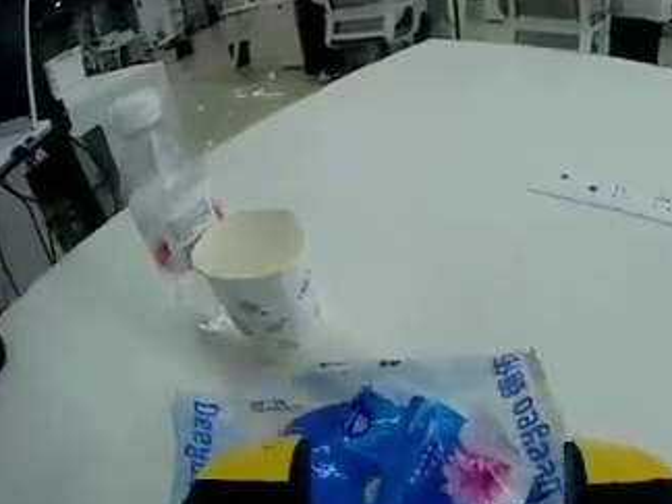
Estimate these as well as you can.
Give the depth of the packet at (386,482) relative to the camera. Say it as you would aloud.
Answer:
sixteen centimetres
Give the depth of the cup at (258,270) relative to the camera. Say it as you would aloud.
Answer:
twenty-four centimetres
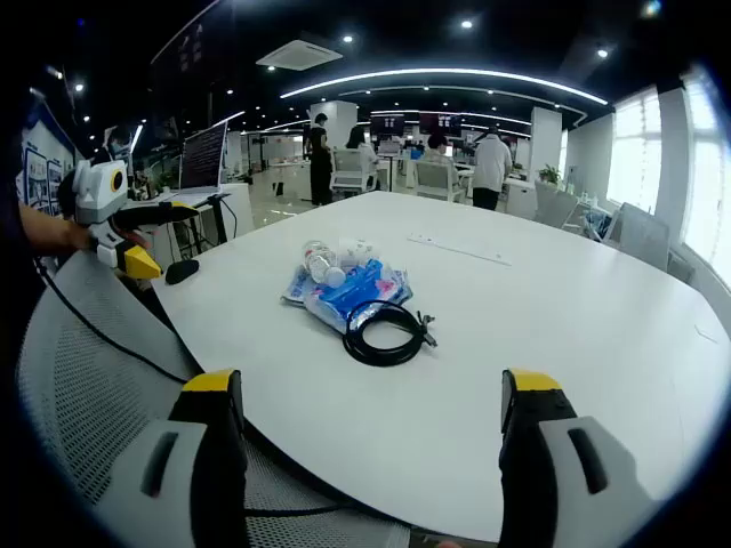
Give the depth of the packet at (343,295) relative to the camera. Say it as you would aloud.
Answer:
thirty-five centimetres
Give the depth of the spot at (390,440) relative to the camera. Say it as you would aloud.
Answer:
twenty centimetres
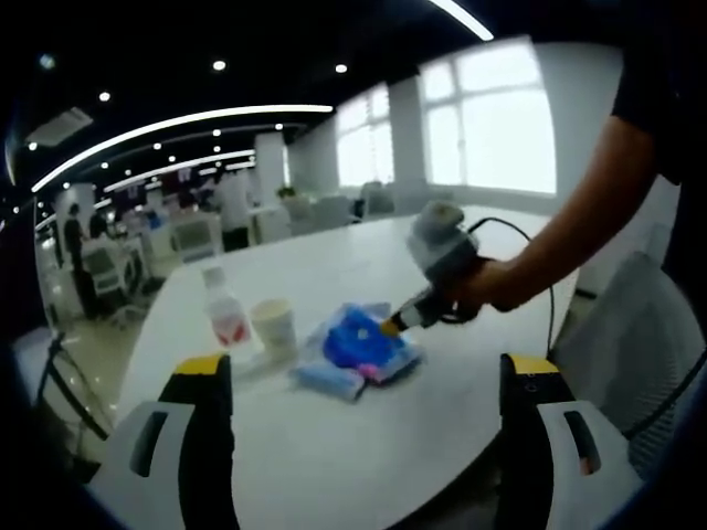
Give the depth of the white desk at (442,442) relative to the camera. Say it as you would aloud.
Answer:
nineteen centimetres
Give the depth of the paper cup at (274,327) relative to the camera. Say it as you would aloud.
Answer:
thirty-two centimetres
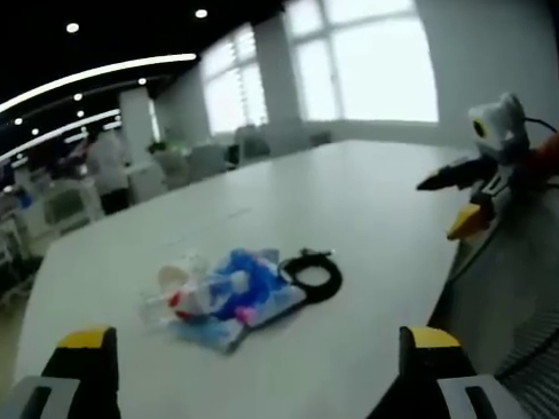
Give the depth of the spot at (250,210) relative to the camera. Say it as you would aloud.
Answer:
seventy-four centimetres
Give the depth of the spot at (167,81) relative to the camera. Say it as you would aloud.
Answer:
five hundred twenty-two centimetres
